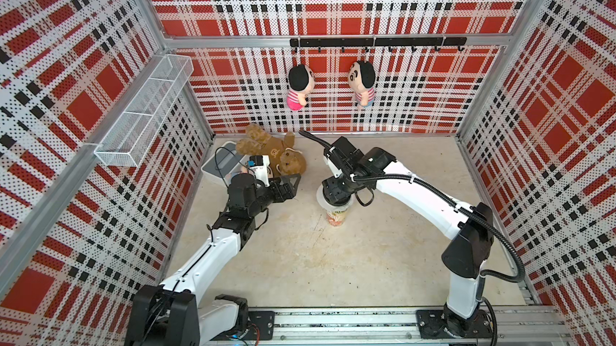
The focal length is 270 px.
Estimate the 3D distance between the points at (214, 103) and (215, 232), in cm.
72.7
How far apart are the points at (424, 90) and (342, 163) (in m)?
0.70
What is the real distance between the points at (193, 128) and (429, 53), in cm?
100.6
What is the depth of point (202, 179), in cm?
109.4
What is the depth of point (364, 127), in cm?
128.9
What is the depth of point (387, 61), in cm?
100.9
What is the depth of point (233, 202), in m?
0.64
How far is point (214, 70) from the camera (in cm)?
102.2
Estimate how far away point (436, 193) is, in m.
0.50
